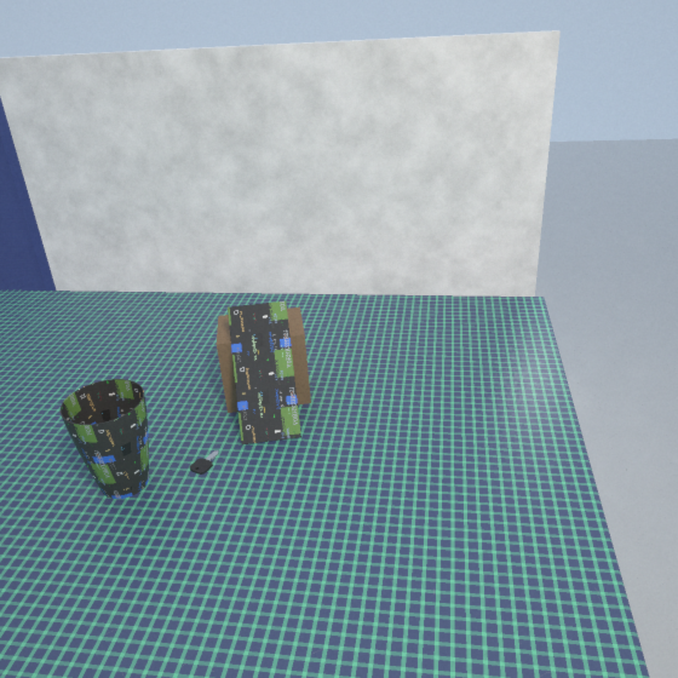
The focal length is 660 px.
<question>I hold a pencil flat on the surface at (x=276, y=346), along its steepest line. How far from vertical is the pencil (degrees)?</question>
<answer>34°</answer>
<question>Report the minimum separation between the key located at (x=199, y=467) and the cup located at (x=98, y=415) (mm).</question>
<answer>43 mm</answer>
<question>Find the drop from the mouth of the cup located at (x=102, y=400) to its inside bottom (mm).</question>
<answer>105 mm</answer>
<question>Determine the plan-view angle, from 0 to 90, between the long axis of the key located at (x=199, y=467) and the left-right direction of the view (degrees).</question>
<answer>60°</answer>
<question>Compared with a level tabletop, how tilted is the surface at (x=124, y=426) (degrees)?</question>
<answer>85°</answer>
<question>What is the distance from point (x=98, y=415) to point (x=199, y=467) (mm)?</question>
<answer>122 mm</answer>
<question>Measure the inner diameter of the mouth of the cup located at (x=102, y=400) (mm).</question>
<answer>80 mm</answer>
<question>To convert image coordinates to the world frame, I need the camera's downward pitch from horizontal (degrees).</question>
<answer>29°</answer>
